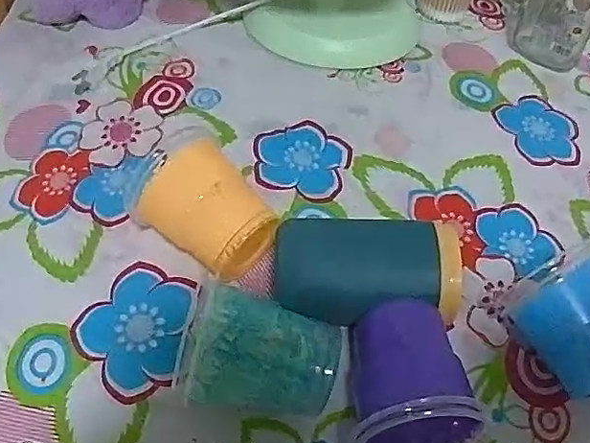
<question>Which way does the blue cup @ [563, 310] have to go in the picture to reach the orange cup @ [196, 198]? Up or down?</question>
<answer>up</answer>
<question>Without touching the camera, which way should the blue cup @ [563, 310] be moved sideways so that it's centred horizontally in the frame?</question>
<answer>left</answer>
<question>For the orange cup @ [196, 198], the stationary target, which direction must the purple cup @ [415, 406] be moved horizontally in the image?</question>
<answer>left</answer>
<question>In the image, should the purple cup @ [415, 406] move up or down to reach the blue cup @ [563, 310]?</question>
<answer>up</answer>
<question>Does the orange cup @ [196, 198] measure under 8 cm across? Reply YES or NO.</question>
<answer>YES</answer>
